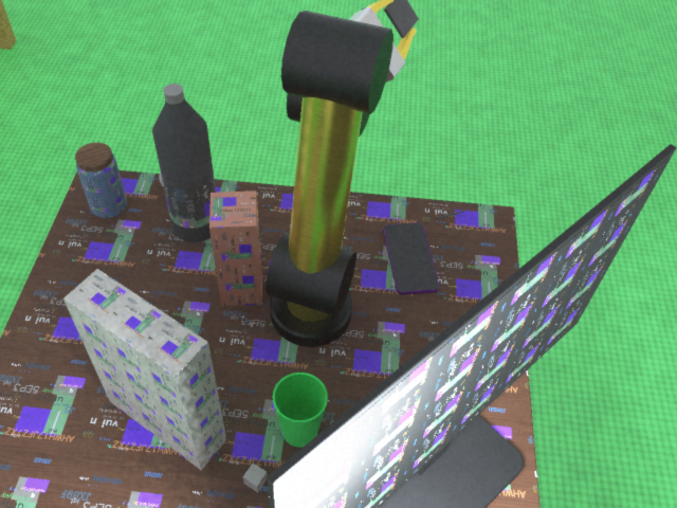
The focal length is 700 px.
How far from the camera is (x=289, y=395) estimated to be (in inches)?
40.18

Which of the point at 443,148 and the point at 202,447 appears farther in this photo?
the point at 443,148

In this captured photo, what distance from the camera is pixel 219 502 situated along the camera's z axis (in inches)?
38.59

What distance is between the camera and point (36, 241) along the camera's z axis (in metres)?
2.27

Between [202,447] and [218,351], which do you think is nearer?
[202,447]

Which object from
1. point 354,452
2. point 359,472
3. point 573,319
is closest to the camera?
point 354,452

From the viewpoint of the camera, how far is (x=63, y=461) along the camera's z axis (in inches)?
39.52

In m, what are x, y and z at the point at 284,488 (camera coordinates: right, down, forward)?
(-0.044, 0.188, 0.563)

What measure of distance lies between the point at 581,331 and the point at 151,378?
1.61 m

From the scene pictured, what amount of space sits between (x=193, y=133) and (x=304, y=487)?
2.151 ft

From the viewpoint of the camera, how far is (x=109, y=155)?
121.0 cm

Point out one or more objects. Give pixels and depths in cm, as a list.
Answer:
- box [150, 366]: 82.0 cm
- tile [401, 16]: 121.5 cm
- cube [255, 477]: 98.0 cm
- bottle [184, 165]: 112.1 cm

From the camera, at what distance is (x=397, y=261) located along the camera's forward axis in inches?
49.35

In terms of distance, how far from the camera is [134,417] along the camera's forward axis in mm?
1036

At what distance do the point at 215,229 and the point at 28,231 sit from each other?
1.52 metres

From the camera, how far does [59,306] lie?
1171mm

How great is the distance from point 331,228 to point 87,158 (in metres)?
0.49

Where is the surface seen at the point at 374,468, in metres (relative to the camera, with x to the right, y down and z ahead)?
(0.038, 0.225, 0.741)
